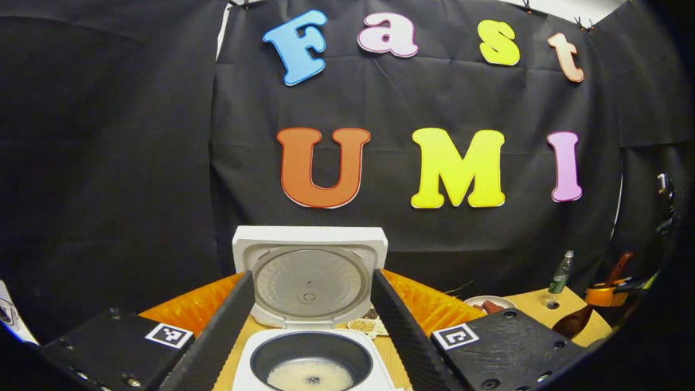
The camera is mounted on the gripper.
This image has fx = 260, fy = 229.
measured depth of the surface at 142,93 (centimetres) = 51.4
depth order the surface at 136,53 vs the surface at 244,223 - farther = surface at 244,223
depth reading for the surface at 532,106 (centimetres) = 69.0
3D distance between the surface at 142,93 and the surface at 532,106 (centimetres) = 131.6
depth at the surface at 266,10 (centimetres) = 75.2
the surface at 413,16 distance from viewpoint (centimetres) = 71.3
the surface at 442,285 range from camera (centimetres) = 80.3
